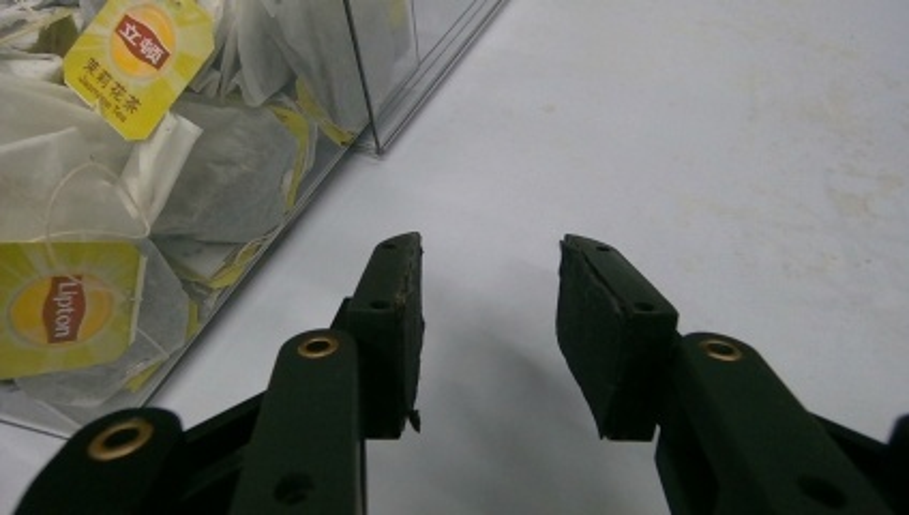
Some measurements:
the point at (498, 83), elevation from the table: 0.0 centimeters.
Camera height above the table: 11.2 centimeters.
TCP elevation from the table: 1.7 centimeters.
